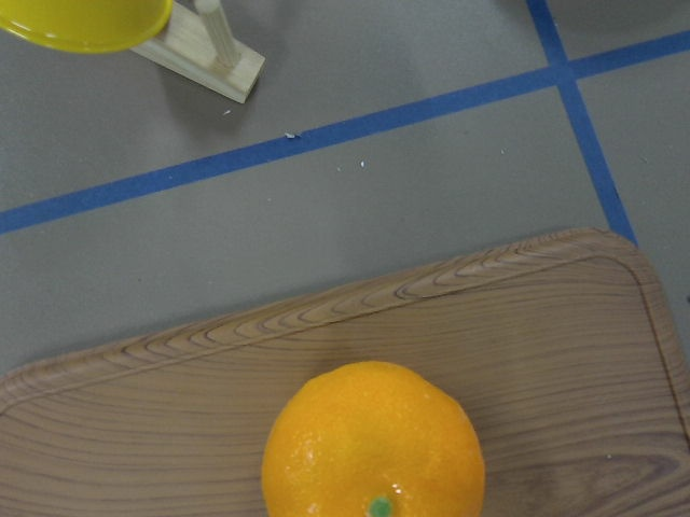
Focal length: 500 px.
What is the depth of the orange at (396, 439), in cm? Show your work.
Actual size ≈ 7.0 cm
Opposite edges: (268, 439), (477, 439)
Size in pixels = 477 - 268 = 209 px
Depth = focal length · actual size / size in pixels = 500 · 7.0 / 209 = 16.7 cm
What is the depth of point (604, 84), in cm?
24.5
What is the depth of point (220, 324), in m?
0.21
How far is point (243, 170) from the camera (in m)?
0.23
